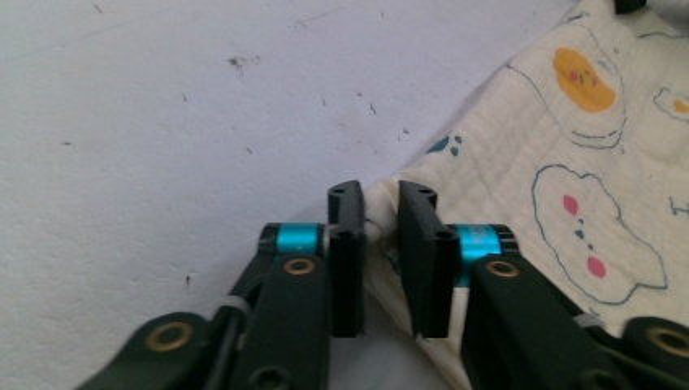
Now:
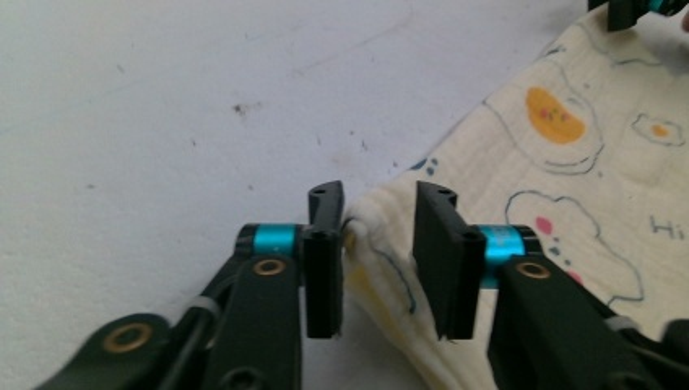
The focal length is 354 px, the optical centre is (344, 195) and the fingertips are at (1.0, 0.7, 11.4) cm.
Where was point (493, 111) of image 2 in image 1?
[520, 73]
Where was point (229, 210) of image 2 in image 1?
[226, 175]
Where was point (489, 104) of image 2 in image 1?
[515, 67]
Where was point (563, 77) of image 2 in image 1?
[592, 37]
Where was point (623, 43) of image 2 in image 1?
[641, 16]
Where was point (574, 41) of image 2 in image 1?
[596, 8]
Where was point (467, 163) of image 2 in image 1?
[493, 136]
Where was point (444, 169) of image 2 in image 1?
[469, 148]
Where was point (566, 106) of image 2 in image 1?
[596, 69]
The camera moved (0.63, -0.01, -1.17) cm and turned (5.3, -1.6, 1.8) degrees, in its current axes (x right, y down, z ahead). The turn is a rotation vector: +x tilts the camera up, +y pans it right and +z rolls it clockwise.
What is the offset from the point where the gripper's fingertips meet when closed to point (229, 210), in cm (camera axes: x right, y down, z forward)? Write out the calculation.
Match in image 1: (226, 175)
Lens distortion: small
Without the rotation = (226, 175) rotated by (-5.3, 1.6, -1.8) degrees = (237, 211)
Shift in x = 237 - 229 = 8 px, too small to triangulate
Depth by eye ≈ 13.0 cm
Right of the camera = (x - centre x) · depth / focal length = (229 - 344) · 13.0 / 354 = -4.2 cm
Down from the camera = (y - centre y) · depth / focal length = (210 - 195) · 13.0 / 354 = 0.6 cm
Offset = (right, down, depth) - fingertips = (-4.2, 0.6, 13.0) - (1.0, 0.7, 11.4) = (-5.2, -0.1, 1.6) cm
Between the fingers? no
